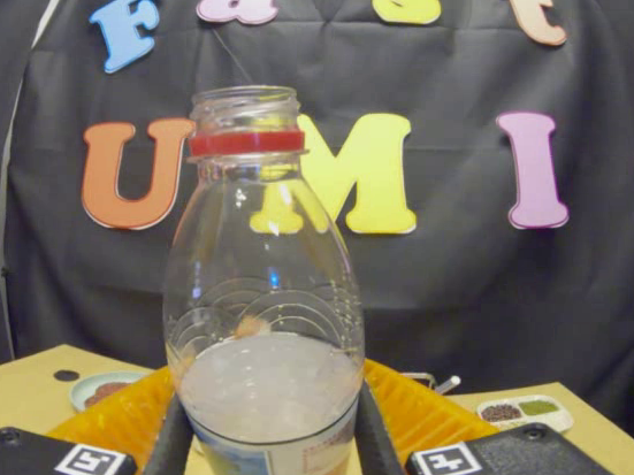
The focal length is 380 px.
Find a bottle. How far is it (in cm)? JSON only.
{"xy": [262, 304], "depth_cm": 9.3}
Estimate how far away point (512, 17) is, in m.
0.730
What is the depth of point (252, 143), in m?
0.093
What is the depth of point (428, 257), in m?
0.688
